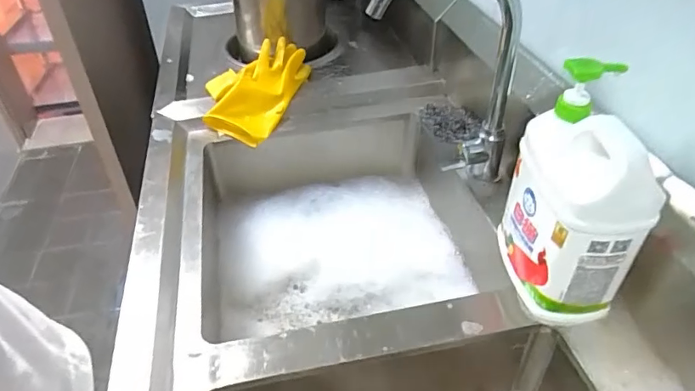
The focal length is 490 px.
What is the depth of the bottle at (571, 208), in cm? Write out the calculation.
Opposite edges: (620, 62), (554, 325)
Actual size ≈ 27.3 cm
Apparent size = √((620 − 554)² + (325 − 62)²) = 271 px
Distance = focal length × actual size ÷ apparent size = 490 × 27.3 ÷ 271 = 49.4 cm
